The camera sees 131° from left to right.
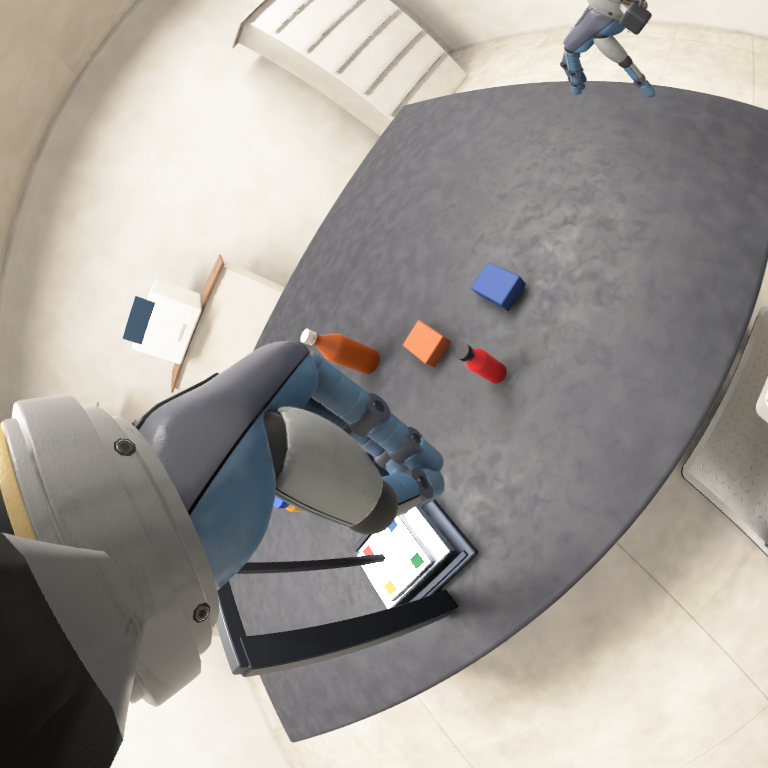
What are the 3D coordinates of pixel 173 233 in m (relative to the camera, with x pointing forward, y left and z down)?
(2.482, 1.963, -1.403)

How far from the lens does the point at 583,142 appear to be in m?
0.471

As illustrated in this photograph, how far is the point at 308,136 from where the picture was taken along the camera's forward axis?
2597mm

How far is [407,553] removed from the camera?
49.4 centimetres

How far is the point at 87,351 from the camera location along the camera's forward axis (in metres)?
2.498

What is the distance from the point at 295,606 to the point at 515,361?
31.70 inches

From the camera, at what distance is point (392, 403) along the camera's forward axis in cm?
68.1

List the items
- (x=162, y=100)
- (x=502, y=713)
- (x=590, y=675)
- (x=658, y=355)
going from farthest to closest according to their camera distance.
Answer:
(x=162, y=100) → (x=502, y=713) → (x=590, y=675) → (x=658, y=355)

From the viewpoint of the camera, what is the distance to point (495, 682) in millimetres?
935

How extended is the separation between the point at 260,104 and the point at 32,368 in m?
3.552

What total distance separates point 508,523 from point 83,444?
50.5cm

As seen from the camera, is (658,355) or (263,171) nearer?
(658,355)

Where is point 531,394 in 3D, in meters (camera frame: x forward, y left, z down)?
(0.472, -0.222, 0.016)

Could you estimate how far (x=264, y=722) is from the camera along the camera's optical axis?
179.7 cm

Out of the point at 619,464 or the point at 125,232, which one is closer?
the point at 619,464

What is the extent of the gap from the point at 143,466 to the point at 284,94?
3624 mm

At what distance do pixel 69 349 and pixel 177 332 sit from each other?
165.3 cm

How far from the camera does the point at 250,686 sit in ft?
6.877

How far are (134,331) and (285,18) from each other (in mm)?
2646

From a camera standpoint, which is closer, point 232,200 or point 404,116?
point 404,116

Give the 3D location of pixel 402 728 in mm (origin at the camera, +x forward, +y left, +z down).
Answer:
(1093, -97, 1811)

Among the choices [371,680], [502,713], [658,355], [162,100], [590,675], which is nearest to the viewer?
[658,355]

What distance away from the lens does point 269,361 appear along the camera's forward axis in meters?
0.096
